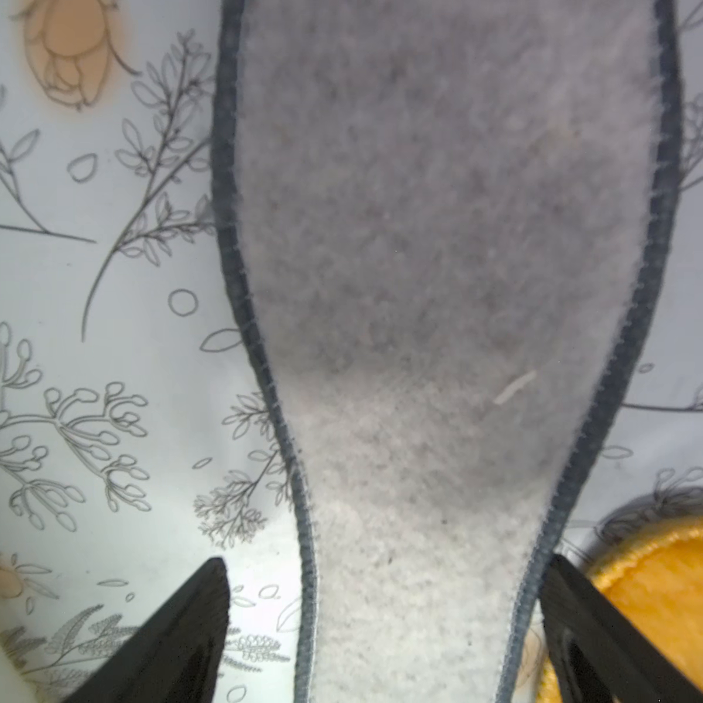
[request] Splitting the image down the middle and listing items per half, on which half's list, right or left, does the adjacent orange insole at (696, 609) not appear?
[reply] Left.
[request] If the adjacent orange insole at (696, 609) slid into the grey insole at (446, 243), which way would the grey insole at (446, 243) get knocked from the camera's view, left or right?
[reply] Left.
